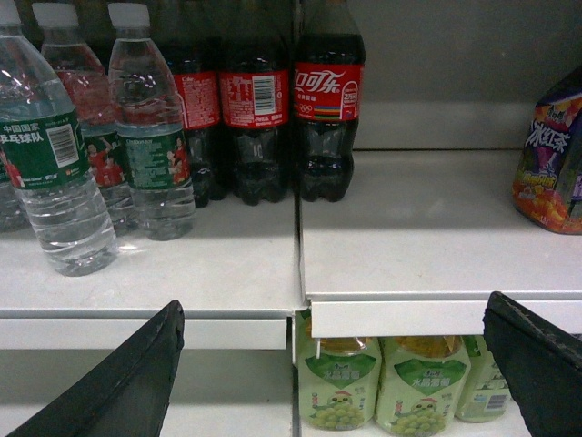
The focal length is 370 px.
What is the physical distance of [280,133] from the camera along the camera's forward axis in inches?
16.52

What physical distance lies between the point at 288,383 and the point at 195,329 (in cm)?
27.7

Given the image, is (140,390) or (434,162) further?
(434,162)

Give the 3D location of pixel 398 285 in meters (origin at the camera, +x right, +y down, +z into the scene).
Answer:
(0.089, 0.052, 0.319)

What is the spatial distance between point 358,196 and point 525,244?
19.4cm

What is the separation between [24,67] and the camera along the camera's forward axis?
264mm

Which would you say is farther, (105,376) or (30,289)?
(30,289)

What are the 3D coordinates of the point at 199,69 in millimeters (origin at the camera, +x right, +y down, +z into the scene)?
(-103, -166, 380)

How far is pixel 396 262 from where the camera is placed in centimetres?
34.9

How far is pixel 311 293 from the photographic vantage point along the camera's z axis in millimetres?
309

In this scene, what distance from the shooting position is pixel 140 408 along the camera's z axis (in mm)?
76

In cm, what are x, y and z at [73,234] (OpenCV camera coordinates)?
(-19.9, 0.7, 32.0)

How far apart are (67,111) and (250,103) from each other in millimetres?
172

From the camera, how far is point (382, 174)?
1.738ft

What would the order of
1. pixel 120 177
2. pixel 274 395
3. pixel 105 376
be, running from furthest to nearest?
pixel 274 395 > pixel 120 177 > pixel 105 376

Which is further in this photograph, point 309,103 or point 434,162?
point 434,162

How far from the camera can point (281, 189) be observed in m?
0.458

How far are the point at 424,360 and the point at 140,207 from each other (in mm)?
348

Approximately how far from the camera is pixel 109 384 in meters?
0.068

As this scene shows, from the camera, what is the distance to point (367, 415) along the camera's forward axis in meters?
0.446

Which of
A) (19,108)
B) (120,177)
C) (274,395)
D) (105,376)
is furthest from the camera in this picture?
(274,395)

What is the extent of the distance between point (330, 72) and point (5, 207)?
379mm

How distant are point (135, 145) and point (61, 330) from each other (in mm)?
174
